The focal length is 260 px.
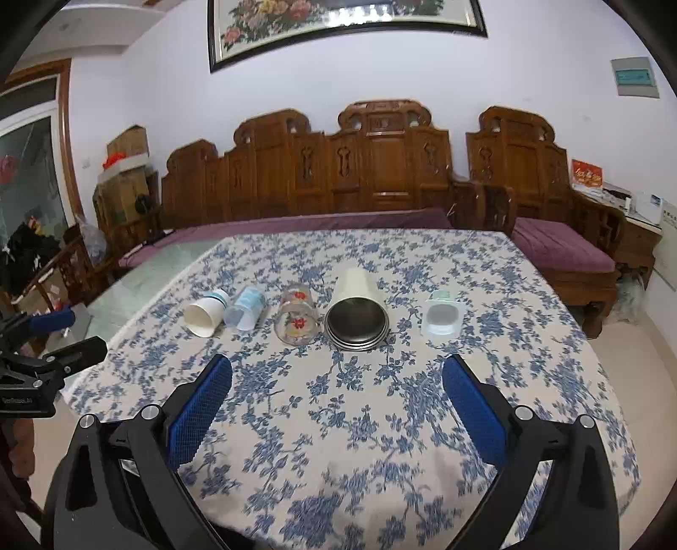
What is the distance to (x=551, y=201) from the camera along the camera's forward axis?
108.7 centimetres

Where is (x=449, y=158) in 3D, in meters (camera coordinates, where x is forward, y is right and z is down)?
(1.217, 0.619, -0.693)

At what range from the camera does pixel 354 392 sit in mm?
315

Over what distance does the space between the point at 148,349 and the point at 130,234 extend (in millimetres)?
1631

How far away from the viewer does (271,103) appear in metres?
1.313

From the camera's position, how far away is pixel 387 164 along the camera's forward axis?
4.300 ft

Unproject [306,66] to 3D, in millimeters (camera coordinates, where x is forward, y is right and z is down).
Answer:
(1154, -185, -1317)

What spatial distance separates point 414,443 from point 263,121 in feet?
5.687

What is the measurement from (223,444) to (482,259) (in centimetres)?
65.2

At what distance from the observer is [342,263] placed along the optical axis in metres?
0.634

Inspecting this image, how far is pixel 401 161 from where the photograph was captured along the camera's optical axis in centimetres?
128.6

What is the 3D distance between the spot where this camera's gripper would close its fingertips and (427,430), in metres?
0.205

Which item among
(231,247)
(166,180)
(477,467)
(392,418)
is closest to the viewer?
(477,467)

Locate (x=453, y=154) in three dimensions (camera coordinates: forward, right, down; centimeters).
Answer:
(124.6, 66.1, -74.3)

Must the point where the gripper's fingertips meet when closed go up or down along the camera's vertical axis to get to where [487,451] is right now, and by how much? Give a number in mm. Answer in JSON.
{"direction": "down", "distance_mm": 20}

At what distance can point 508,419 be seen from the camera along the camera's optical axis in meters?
0.064

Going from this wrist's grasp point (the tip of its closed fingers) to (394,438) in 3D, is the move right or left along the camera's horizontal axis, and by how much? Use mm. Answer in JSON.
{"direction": "right", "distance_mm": 63}

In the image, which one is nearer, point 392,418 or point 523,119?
point 392,418

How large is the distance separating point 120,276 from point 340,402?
2007 mm

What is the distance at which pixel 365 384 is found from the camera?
12.77 inches

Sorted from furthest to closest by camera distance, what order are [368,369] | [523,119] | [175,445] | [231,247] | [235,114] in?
[235,114] → [523,119] → [231,247] → [368,369] → [175,445]

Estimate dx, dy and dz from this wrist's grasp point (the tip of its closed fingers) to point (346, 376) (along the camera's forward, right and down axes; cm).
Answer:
(21.0, 1.1, 8.8)

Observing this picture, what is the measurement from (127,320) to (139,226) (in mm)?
1489

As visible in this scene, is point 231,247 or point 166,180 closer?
point 231,247

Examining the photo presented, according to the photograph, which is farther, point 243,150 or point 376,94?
point 243,150

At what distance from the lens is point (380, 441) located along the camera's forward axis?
0.819ft

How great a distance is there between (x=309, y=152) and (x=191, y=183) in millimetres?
954
